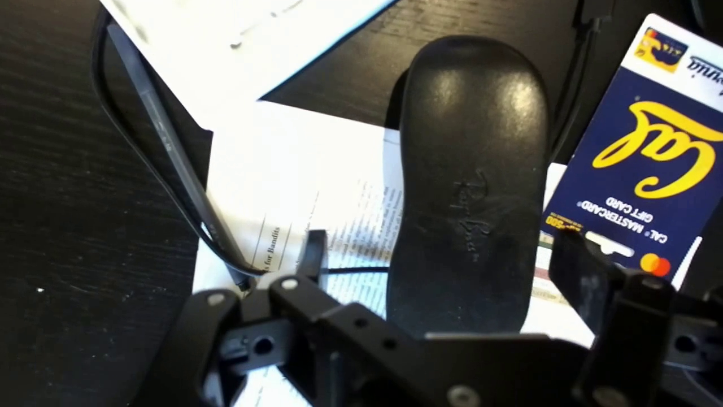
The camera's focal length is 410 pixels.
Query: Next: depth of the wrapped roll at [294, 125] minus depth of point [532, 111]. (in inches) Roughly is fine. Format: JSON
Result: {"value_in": null}
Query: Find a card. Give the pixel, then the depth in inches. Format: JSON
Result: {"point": [649, 147], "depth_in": 9}
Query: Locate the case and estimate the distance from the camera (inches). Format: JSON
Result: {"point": [469, 186], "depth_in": 8}
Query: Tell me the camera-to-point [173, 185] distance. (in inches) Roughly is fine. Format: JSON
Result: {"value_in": 9}
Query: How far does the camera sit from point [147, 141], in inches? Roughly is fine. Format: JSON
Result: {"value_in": 9}
